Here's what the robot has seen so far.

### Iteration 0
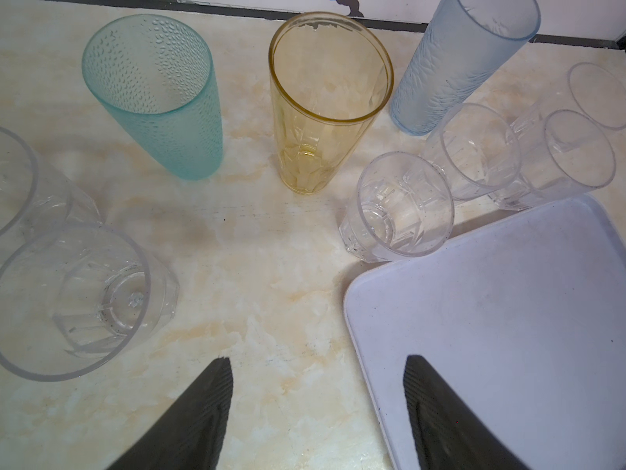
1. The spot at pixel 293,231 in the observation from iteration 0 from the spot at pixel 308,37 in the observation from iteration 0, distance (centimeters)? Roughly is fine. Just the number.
16
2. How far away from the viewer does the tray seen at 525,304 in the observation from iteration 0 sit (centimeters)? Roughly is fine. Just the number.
30

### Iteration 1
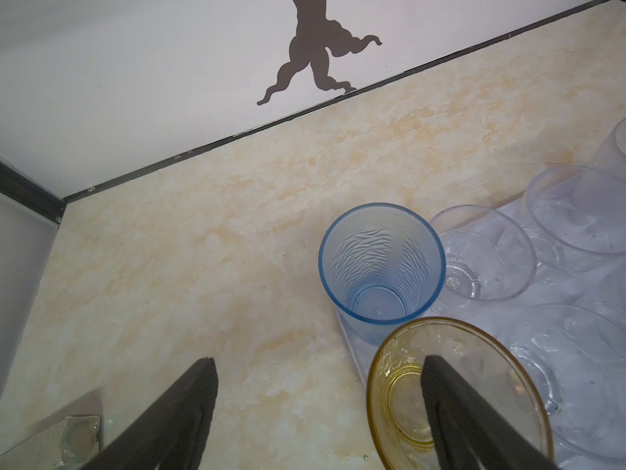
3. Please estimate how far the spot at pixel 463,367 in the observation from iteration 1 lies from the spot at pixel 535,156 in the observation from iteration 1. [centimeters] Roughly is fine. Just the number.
34
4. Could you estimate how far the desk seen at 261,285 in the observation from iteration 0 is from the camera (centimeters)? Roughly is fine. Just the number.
26
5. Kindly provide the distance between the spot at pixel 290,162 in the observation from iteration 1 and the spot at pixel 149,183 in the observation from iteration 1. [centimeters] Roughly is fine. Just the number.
27
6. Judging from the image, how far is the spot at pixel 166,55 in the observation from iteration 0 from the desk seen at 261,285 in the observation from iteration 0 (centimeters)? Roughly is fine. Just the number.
20
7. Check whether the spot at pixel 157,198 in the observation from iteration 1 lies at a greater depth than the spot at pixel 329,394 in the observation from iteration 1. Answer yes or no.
yes
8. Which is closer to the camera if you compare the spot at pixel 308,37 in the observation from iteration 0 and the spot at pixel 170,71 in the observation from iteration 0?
spot at pixel 308,37 in the observation from iteration 0
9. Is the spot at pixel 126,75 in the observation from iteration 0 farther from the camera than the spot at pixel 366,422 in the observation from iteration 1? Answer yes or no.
no
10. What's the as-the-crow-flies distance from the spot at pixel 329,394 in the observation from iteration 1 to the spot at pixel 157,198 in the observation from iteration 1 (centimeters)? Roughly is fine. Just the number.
41
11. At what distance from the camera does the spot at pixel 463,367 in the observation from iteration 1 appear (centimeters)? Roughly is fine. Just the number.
15
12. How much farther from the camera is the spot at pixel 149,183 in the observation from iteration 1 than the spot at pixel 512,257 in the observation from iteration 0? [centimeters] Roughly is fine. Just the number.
18
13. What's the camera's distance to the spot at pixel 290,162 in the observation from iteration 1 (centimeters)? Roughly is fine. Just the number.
44
